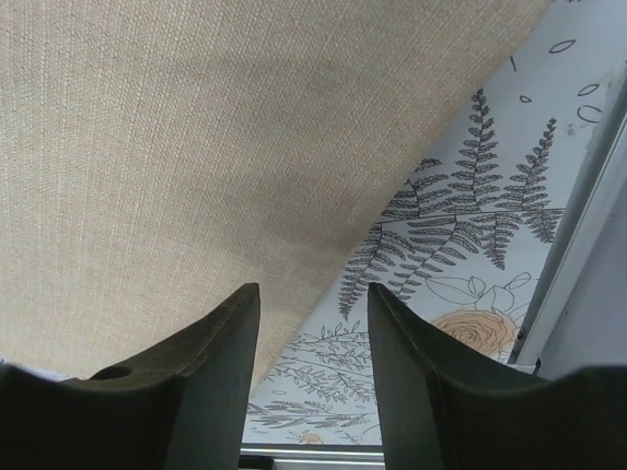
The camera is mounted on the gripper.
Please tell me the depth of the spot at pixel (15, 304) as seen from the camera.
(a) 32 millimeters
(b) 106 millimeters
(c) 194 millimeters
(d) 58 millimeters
c
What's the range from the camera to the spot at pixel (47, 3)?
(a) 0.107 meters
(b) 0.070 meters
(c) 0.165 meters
a
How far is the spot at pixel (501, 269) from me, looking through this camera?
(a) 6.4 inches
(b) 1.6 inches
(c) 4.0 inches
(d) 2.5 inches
a
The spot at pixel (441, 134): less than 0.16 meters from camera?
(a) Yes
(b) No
a
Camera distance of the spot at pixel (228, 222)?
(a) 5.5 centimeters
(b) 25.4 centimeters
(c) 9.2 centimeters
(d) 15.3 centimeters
d
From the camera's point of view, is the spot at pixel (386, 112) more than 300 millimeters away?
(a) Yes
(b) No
b
